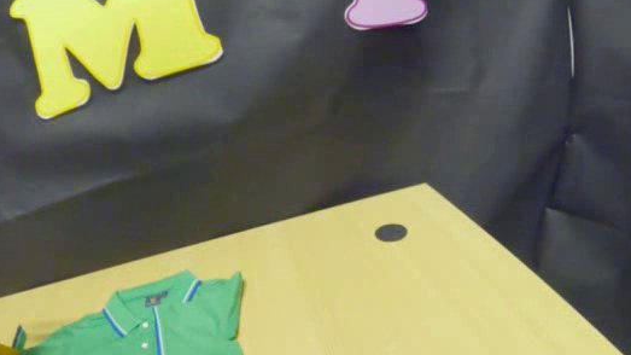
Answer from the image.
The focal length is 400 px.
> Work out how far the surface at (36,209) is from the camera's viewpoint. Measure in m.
~0.604 metres
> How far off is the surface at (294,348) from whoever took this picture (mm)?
~410 millimetres
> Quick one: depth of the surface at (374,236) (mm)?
~625 millimetres
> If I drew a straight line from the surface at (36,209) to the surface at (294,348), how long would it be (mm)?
~575 millimetres
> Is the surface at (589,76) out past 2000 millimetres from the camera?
no
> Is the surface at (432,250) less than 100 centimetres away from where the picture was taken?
yes
